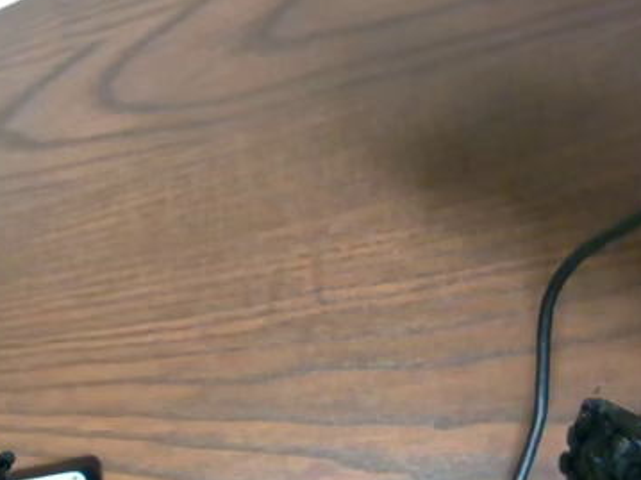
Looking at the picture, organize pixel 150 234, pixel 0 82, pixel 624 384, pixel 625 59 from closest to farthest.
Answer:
pixel 624 384 → pixel 625 59 → pixel 150 234 → pixel 0 82

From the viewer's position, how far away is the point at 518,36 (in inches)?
11.57

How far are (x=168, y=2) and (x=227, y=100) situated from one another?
0.293ft

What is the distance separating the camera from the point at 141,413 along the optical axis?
297 mm

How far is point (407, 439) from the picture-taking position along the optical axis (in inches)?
10.18

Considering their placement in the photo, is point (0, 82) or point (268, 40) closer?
point (268, 40)

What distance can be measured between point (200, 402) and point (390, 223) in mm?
131

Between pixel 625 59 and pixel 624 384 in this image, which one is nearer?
pixel 624 384

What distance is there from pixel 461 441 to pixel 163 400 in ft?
0.489

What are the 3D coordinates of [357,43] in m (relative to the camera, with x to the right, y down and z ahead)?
(0.019, -0.105, 0.319)

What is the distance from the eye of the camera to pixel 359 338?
27.6 centimetres

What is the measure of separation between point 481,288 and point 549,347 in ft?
0.121

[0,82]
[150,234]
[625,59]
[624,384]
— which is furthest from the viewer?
[0,82]

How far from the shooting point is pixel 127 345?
310mm

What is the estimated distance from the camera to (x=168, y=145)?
0.338 meters

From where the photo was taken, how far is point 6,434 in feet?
1.043

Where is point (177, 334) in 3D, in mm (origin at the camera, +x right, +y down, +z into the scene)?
(-77, 51, 304)

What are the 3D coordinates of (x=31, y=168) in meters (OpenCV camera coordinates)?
(-0.191, -0.047, 0.365)

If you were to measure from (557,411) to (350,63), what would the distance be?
19.7cm

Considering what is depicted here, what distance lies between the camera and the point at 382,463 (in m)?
0.259

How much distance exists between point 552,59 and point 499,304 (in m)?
0.119

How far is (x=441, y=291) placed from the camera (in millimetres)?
272
